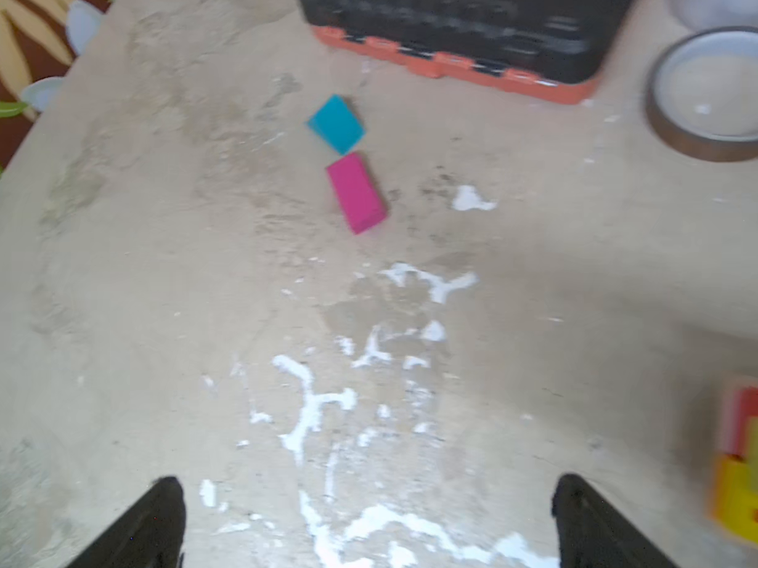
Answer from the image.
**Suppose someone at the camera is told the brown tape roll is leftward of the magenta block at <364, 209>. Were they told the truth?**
No.

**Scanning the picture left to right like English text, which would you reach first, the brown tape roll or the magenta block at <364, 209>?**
The magenta block.

